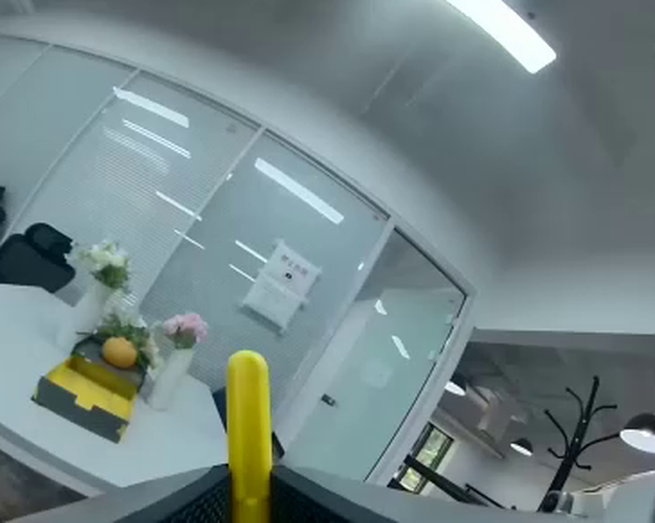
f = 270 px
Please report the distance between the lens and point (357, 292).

187.9 centimeters.

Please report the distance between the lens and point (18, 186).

119.0 centimeters.

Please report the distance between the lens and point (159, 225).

151.1 centimeters.

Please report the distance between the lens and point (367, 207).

210.9 centimeters.

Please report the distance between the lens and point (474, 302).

231.7 centimeters.

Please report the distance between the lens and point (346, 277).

190.5 centimeters.

